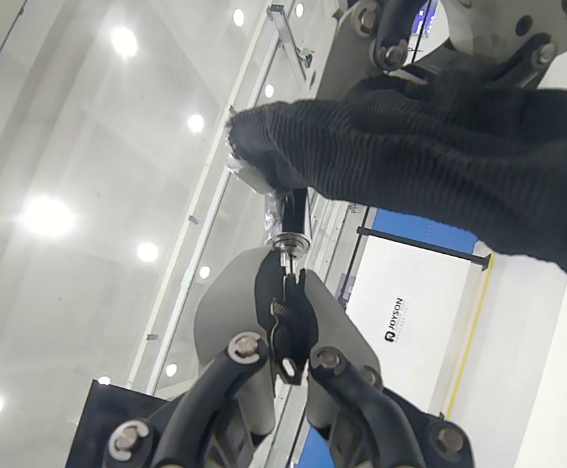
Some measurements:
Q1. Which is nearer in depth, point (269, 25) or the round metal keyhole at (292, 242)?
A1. The round metal keyhole at (292, 242).

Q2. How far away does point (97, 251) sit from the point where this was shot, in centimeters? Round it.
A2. 322 centimeters.

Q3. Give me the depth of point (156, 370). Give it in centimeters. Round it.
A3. 376 centimeters.

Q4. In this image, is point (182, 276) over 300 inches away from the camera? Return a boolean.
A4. False

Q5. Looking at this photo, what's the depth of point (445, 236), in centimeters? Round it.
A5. 282 centimeters.

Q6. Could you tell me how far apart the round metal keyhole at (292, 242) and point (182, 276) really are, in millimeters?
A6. 4305 millimeters.

